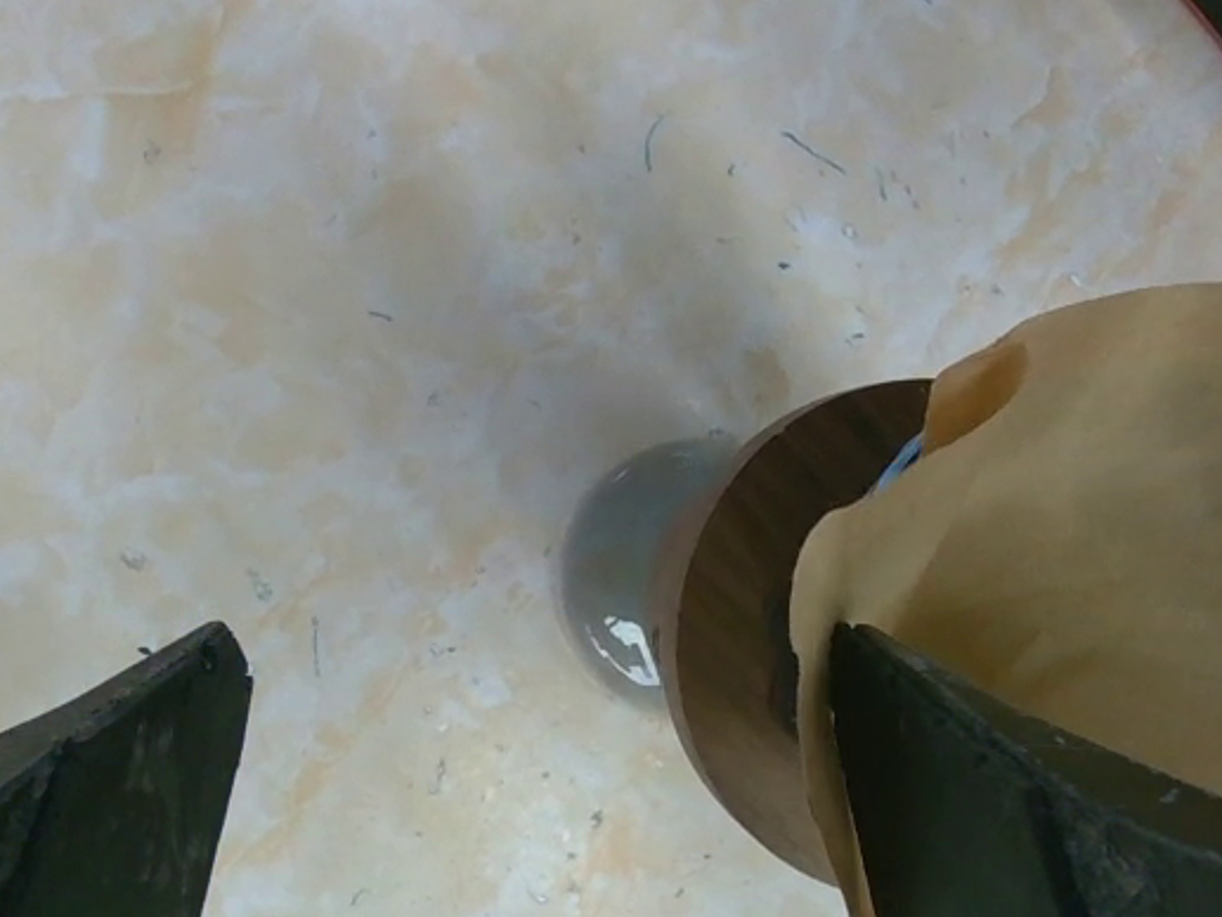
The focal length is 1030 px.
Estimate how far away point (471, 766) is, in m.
0.33
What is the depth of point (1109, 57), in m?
0.35
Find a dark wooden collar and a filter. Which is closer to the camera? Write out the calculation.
Dark wooden collar: at (733, 627), depth ~ 18.7 cm
Filter: at (1173, 497), depth ~ 13.5 cm
Comparison: 13.5 < 18.7
Answer: filter
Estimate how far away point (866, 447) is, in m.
0.19
